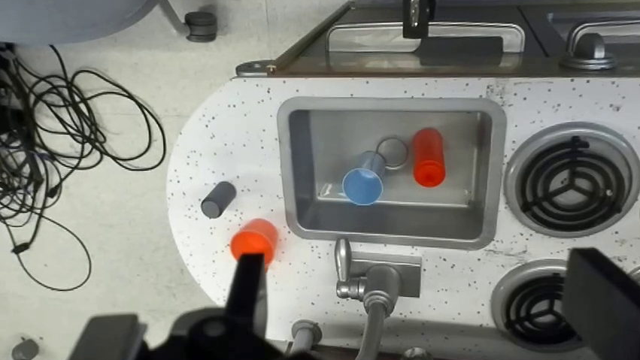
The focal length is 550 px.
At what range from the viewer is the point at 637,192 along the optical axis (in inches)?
21.66

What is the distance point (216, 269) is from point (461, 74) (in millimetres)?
410

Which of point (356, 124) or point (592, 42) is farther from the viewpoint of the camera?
point (356, 124)

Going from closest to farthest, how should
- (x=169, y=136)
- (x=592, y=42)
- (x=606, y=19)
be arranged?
1. (x=592, y=42)
2. (x=606, y=19)
3. (x=169, y=136)

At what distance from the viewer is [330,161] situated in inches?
28.15

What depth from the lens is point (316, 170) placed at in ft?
2.349

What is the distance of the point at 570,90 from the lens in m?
0.535

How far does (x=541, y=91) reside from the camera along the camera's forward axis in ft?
1.782

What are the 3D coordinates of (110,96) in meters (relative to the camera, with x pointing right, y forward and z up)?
(-0.492, 1.309, 0.195)

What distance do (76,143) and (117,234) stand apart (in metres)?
0.260

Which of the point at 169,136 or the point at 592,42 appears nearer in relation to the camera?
the point at 592,42

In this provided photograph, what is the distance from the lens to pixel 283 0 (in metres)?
1.122

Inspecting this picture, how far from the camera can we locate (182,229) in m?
0.739

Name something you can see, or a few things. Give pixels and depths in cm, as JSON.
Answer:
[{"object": "sink", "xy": [400, 221], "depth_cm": 66.3}, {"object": "red bottle", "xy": [428, 155], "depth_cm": 59.1}]

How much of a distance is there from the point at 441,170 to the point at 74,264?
4.294ft

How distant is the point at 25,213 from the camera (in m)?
1.529

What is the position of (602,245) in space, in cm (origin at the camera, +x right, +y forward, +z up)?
(30.3, 58.7, -7.0)

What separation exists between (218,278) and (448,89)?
39.9 cm
